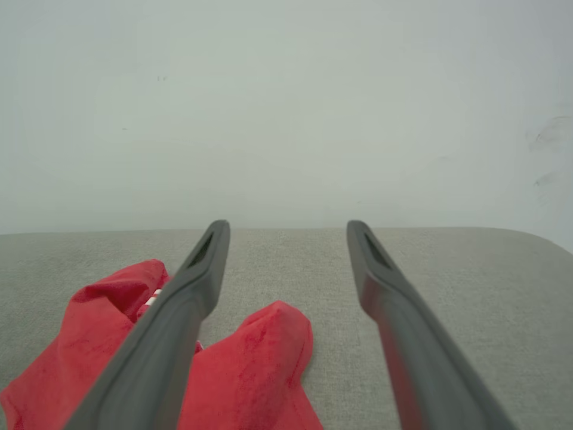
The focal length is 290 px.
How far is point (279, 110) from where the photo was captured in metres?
0.57

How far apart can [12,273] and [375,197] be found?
2.060ft

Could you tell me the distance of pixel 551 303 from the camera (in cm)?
29.8

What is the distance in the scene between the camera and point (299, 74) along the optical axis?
0.54 metres

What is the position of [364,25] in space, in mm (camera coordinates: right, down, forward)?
(137, -329, 498)

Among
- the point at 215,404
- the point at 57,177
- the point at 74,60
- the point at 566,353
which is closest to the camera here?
the point at 215,404

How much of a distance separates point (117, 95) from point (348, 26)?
1.539 ft

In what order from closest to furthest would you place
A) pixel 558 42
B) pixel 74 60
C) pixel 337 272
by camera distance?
pixel 337 272 < pixel 558 42 < pixel 74 60

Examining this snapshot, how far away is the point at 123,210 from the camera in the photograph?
2.261 ft

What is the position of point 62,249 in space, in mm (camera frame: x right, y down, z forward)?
(-361, 56, 458)

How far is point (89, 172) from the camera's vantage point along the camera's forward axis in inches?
25.94

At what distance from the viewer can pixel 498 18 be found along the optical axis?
1.554 feet

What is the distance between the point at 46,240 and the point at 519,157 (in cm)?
89.3

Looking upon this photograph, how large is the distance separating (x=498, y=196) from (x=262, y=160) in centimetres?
49.0

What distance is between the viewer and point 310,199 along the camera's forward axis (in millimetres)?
633

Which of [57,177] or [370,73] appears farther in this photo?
[57,177]

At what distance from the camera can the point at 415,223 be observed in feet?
2.07

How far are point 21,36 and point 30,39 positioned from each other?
0.069 ft

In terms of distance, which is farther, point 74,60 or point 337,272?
point 74,60

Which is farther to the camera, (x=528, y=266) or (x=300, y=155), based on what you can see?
(x=300, y=155)

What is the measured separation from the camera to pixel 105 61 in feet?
1.83

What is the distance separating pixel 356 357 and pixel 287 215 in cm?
42.6

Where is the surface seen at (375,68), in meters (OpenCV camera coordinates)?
(0.160, -0.264, 0.523)
